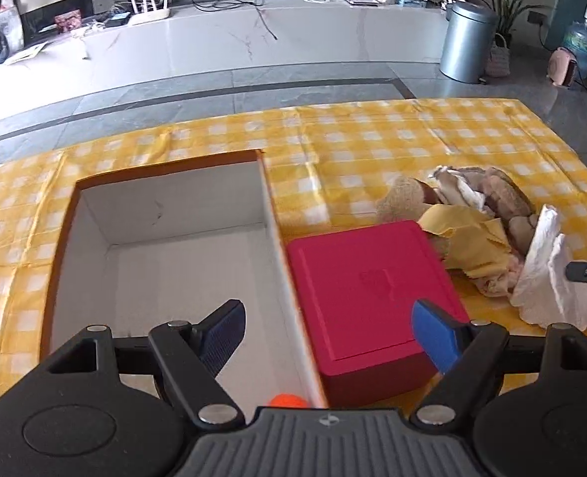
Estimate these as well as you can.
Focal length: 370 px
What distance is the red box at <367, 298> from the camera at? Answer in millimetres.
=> 266 millimetres
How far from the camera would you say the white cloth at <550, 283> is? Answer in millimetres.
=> 346 millimetres
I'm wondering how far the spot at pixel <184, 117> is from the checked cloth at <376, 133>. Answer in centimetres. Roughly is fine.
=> 102 centimetres
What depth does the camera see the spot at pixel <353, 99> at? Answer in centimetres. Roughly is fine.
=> 147 centimetres
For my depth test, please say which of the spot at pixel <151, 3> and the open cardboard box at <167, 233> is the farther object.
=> the spot at pixel <151, 3>
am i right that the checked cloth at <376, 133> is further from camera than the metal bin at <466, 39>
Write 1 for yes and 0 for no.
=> 0
